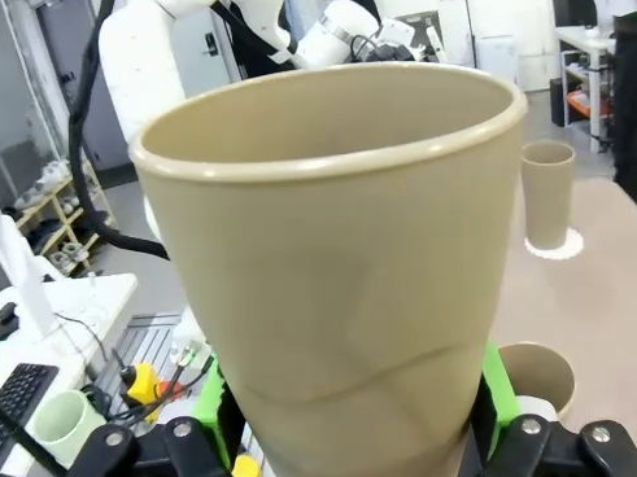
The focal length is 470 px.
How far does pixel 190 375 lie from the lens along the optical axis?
0.802 meters

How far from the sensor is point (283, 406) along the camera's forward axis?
0.308 feet

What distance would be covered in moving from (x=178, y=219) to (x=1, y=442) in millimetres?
922

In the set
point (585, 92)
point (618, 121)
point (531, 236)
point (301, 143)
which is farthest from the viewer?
point (585, 92)

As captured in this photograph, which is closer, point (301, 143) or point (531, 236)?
point (301, 143)

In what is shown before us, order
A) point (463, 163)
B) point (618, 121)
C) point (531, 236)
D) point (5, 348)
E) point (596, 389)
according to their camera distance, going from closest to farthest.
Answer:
point (463, 163), point (596, 389), point (531, 236), point (5, 348), point (618, 121)

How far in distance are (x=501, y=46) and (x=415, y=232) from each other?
4026 mm

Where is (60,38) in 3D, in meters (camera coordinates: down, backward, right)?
(-1.937, -3.867, -2.574)

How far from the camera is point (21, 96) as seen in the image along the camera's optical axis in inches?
108.10

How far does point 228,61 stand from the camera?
3767mm

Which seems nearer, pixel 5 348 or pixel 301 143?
pixel 301 143

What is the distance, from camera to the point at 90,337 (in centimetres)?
94.3

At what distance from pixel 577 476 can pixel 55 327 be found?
1.141m

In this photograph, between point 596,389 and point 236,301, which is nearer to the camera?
point 236,301

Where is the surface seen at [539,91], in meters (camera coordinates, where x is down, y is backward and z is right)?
(-1.304, -3.702, 1.933)

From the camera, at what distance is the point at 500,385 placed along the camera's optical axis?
11.1cm

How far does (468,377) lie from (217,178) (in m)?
0.070

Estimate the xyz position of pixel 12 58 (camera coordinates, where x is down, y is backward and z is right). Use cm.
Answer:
(-122.2, -262.8, -215.4)

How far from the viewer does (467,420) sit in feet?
0.370

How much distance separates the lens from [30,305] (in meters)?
0.764

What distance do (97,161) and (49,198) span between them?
6.461ft

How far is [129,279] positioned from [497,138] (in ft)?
3.844

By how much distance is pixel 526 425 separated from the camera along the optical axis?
93 mm
